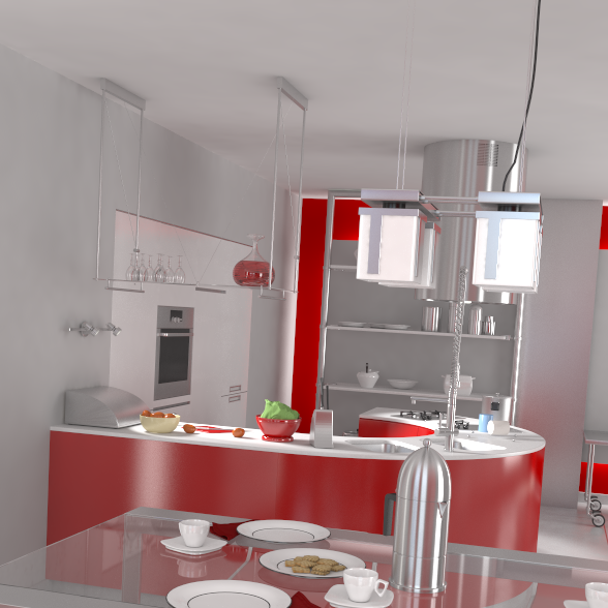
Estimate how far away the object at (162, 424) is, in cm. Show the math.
Opposite edges: (139, 420), (179, 420)
True size ≈ 20.2 cm
Size in pixels = 179 − 139 = 40 px
Focal length ≈ 920 px
Depth = focal length × true size / size in pixels = 920 × 20.2 / 40 = 464.6 cm
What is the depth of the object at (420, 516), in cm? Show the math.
Opposite edges: (426, 440), (416, 592)
True size ≈ 29.5 cm
Size in pixels = √((426 − 416)² + (592 − 440)²) = 152 px
Depth = focal length × true size / size in pixels = 920 × 29.5 / 152 = 178.6 cm
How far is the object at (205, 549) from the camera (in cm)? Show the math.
Opposite edges: (161, 543), (227, 541)
True size ≈ 14.0 cm
Size in pixels = √((227 − 161)² + (543 − 541)²) = 66 px
Depth = focal length × true size / size in pixels = 920 × 14.0 / 66 = 195.2 cm
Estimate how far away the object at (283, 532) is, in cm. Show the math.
Opposite edges: (237, 530), (329, 531)
True size ≈ 21.1 cm
Size in pixels = √((329 − 237)² + (531 − 530)²) = 92 px
Depth = focal length × true size / size in pixels = 920 × 21.1 / 92 = 211.0 cm
